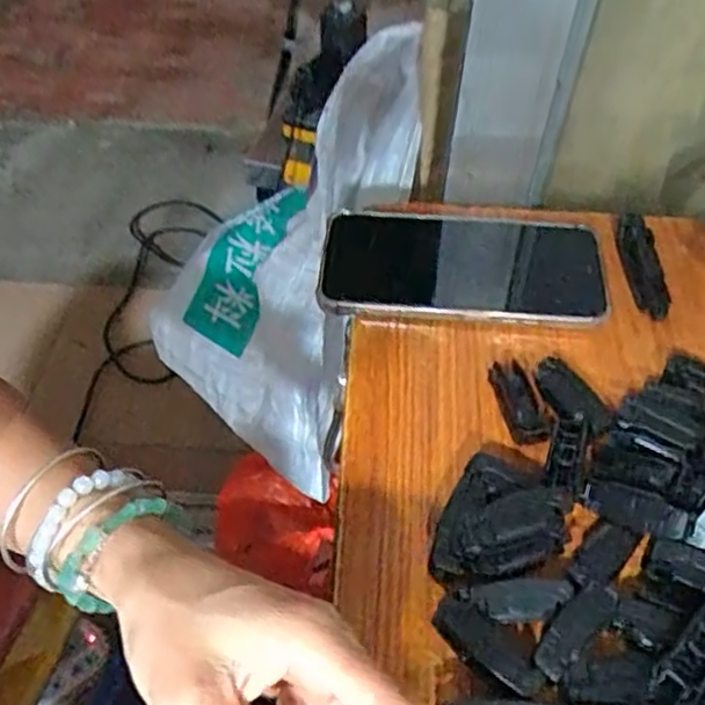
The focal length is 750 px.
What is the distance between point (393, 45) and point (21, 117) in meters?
1.194

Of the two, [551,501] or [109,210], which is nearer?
[551,501]

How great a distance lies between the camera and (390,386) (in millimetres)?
402

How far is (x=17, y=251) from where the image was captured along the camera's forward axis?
131.9 cm

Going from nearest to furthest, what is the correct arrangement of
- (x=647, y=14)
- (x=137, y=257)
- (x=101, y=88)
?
(x=647, y=14) < (x=137, y=257) < (x=101, y=88)

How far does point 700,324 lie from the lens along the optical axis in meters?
0.444

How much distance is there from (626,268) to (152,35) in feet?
5.399

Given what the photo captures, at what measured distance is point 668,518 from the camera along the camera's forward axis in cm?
32.8

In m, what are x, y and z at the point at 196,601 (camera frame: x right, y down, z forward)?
(-0.051, 0.081, 0.242)

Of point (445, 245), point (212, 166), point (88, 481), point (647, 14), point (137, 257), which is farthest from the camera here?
point (212, 166)

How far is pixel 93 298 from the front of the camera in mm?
1228

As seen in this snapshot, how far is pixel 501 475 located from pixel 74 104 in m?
1.552

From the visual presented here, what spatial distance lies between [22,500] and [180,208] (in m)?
1.109

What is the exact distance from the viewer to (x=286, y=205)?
0.813m

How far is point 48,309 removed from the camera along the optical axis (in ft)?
4.042

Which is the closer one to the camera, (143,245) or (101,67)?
(143,245)

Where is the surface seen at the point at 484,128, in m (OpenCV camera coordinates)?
(0.082, -0.139, 0.464)

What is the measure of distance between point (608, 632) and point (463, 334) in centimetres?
17.8

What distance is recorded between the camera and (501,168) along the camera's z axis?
484mm

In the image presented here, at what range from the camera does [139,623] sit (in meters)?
0.246

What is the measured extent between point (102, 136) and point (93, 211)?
0.255 metres

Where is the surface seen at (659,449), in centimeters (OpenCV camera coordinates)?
(14.8, 4.7, 36.0)

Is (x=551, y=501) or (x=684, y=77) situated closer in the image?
(x=551, y=501)
